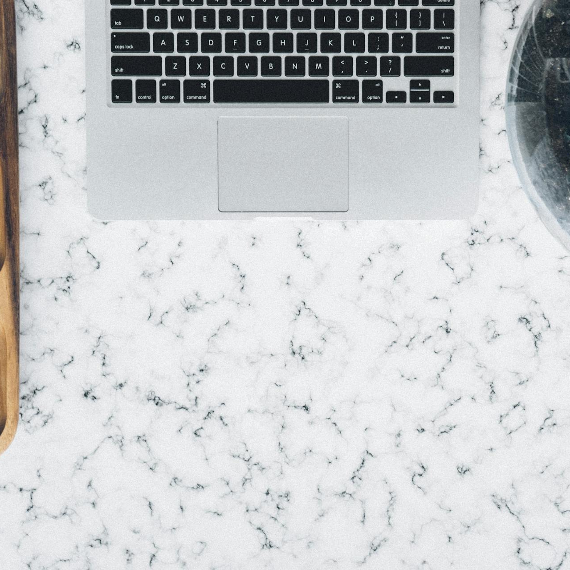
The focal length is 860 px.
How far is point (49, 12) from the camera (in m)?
0.73
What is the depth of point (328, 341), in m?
0.74
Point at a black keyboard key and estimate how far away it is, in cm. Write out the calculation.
Position in the image: (271, 91)
Edge pixels: (215, 91), (327, 91)
Span in pixels = 327 − 215 = 112 px
True span ≈ 9.1 cm
Depth = focal length × true span ÷ span in pixels = 860 × 9.1 ÷ 112 = 69.9 cm
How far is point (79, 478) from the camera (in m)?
0.75
